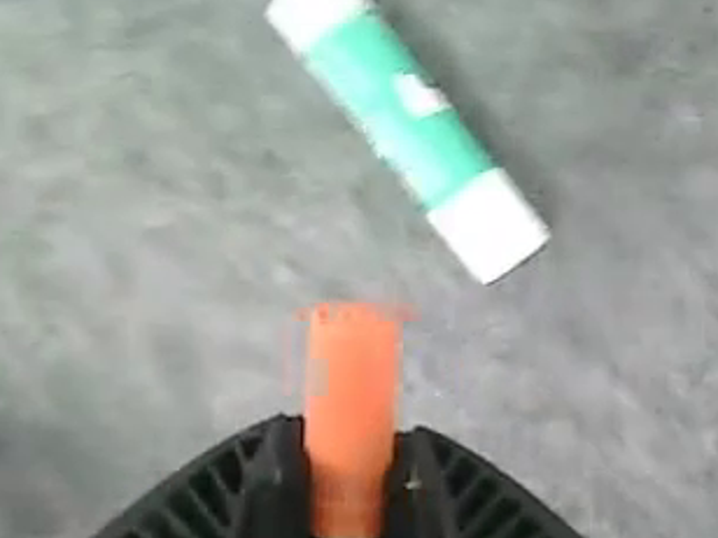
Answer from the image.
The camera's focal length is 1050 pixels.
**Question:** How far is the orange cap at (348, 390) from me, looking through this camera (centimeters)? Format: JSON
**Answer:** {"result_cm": 12.3}

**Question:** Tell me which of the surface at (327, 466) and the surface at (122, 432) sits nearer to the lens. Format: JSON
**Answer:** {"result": "surface at (327, 466)"}

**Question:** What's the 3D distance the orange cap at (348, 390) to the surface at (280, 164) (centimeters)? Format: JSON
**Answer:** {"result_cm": 15.1}

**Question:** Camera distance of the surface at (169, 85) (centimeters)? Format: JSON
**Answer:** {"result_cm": 27.0}

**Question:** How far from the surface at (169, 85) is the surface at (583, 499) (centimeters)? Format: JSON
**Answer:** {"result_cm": 14.8}

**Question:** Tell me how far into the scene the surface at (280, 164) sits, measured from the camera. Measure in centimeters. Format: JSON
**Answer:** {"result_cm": 26.7}

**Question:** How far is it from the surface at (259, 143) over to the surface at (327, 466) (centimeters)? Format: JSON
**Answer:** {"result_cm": 15.4}

